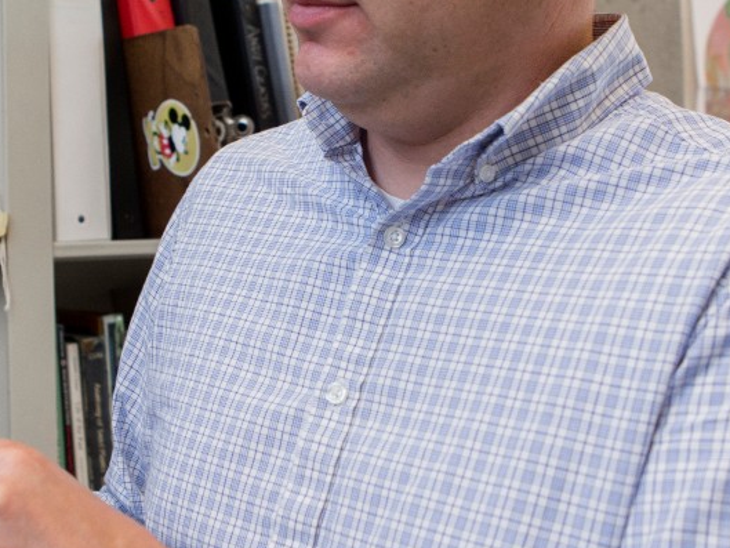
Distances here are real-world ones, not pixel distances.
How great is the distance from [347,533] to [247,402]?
0.15 meters

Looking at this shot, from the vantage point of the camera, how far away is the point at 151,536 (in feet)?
2.66

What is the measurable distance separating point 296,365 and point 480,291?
6.6 inches

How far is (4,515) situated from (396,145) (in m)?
0.46

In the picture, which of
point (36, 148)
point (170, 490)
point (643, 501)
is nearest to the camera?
point (643, 501)

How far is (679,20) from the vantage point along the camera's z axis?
8.29ft

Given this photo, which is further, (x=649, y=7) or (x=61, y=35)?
(x=649, y=7)

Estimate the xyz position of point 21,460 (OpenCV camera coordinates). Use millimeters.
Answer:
(-222, 121, 773)

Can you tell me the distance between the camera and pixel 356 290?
994 millimetres

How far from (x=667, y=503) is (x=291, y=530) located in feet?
0.93

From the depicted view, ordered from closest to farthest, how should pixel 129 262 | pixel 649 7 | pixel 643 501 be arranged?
pixel 643 501
pixel 129 262
pixel 649 7

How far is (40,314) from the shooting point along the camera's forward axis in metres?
1.58

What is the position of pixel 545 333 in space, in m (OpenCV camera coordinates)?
(0.12, 0.04, 0.89)

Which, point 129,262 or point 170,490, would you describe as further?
point 129,262

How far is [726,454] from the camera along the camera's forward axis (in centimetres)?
78

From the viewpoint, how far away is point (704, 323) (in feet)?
2.73

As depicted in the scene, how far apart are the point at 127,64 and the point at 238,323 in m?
0.79

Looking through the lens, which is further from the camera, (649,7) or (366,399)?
(649,7)

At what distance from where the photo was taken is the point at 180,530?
1013 mm

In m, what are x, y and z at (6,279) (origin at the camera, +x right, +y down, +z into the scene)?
(-0.47, 0.01, 1.54)

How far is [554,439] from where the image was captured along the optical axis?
857 millimetres

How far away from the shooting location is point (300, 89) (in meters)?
1.85

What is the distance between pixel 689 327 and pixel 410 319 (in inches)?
8.2
